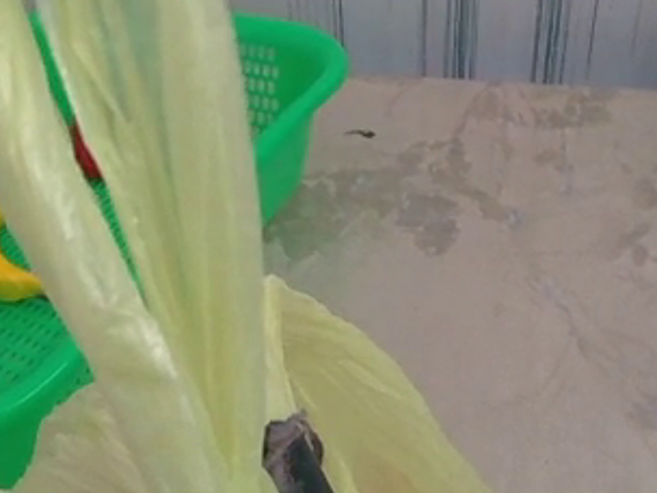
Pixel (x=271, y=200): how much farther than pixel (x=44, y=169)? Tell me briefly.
How much farther pixel (x=271, y=200) is than pixel (x=44, y=169) from the camera: 452 mm.

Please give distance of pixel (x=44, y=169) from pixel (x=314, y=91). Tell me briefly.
A string stretched from pixel (x=44, y=169) to pixel (x=314, y=91) would measure 430 mm.

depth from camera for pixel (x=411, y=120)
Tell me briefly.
The depth of pixel (x=411, y=120) is 646 mm.

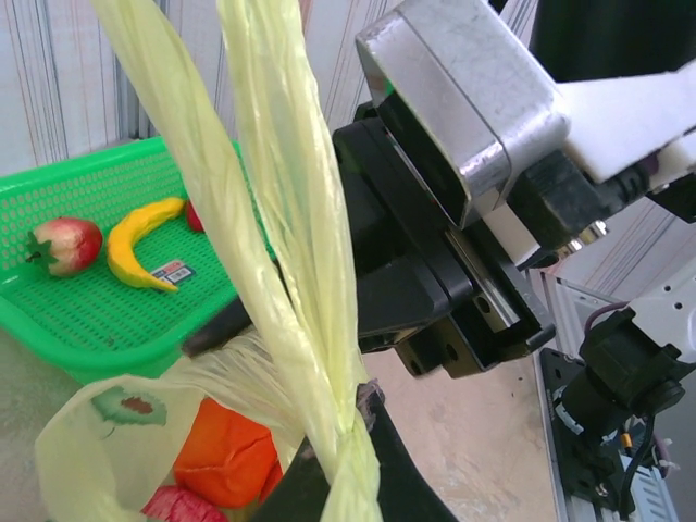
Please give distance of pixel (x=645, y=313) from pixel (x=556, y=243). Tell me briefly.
A string stretched from pixel (x=645, y=313) to pixel (x=556, y=243) would measure 387 mm.

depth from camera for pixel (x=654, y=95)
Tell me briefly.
The depth of pixel (x=654, y=95) is 80 mm.

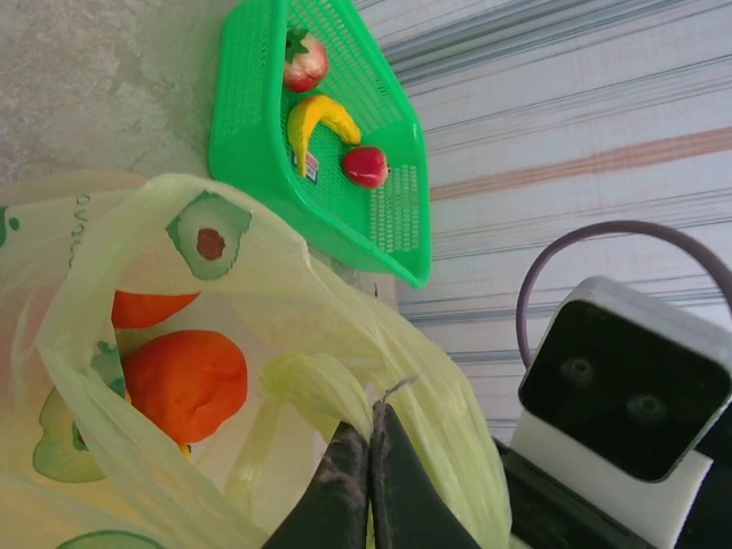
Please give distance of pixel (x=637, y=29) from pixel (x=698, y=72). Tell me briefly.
A string stretched from pixel (x=637, y=29) to pixel (x=698, y=72) would measure 113 mm.

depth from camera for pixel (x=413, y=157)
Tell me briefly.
The depth of pixel (x=413, y=157) is 663 mm.

